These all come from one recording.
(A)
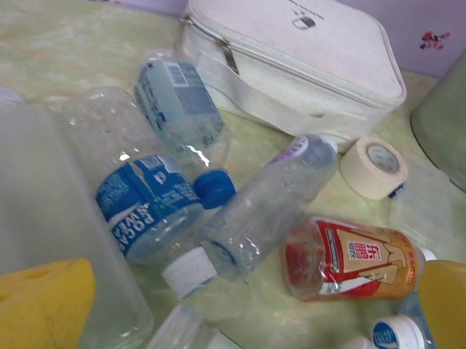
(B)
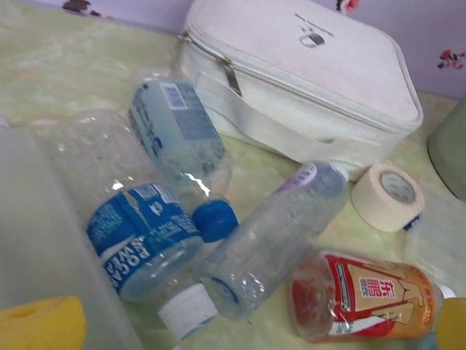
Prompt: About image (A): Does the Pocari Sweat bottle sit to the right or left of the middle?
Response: left

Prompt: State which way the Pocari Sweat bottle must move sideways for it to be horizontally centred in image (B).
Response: right

